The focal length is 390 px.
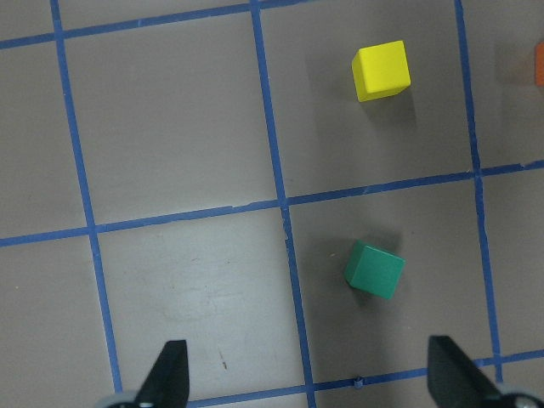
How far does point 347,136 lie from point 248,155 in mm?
123

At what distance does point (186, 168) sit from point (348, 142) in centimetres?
20.3

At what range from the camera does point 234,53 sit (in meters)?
0.479

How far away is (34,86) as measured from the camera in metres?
0.481

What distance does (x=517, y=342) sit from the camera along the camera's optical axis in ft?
1.636

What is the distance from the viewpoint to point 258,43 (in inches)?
18.84

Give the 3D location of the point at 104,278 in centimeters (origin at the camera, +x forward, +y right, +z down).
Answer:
(49.4, -21.2, 9.1)

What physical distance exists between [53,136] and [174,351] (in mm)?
443

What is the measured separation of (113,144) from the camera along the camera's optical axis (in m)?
0.485

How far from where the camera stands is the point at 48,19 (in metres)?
0.476

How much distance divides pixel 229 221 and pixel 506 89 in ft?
1.232

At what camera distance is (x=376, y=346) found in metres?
0.499

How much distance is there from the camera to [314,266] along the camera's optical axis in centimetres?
49.4

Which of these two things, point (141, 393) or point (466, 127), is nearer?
point (141, 393)

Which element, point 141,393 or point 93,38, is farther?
point 93,38

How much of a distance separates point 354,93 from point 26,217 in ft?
1.422

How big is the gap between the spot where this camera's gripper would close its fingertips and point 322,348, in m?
0.364

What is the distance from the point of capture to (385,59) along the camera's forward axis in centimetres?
42.9

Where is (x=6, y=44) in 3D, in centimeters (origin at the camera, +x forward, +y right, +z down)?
(47.8, -32.7, -19.7)

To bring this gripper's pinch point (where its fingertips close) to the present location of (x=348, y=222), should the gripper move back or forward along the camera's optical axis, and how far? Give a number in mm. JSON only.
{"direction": "forward", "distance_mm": 330}

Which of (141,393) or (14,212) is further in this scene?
(14,212)

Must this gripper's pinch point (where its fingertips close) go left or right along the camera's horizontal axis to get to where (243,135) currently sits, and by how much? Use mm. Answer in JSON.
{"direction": "left", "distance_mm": 50}

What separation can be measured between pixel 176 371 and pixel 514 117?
0.508 m

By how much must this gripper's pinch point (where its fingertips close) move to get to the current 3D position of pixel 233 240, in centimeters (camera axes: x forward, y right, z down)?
(33.1, -6.3, -1.4)

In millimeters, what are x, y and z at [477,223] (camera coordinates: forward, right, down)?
(490, 252, 22)
